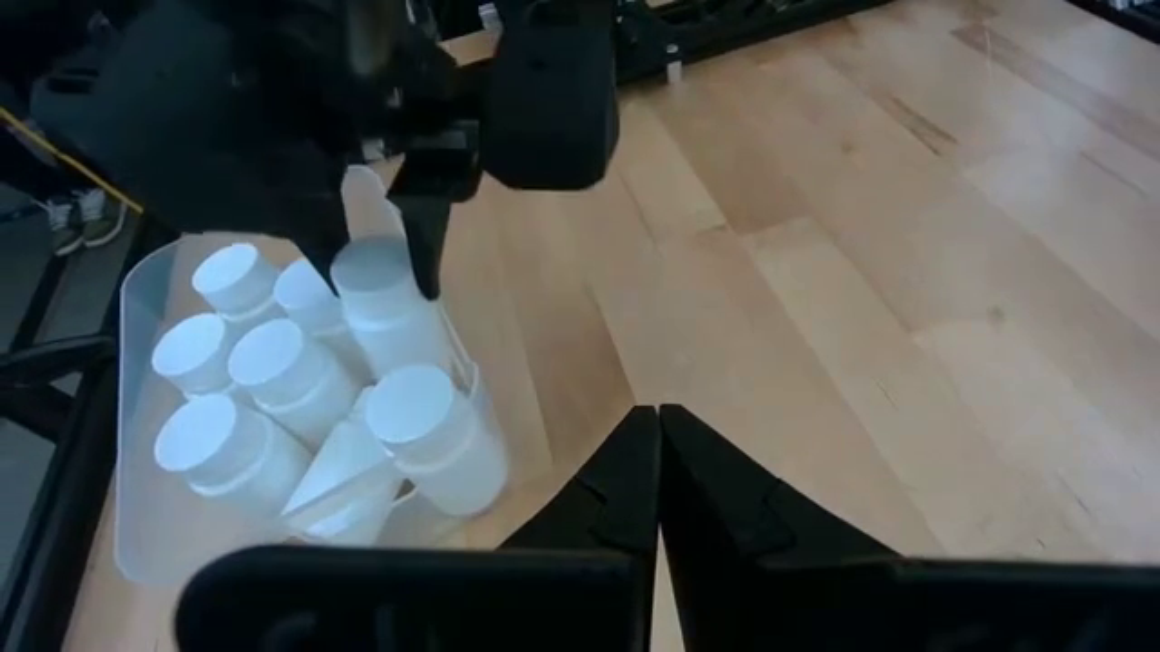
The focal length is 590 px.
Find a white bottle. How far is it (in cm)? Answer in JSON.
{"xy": [287, 370], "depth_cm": 25.5}
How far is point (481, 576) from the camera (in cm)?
3.5
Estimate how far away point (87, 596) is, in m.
0.284
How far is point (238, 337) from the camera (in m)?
0.283
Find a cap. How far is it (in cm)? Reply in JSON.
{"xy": [236, 274], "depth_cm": 29.6}
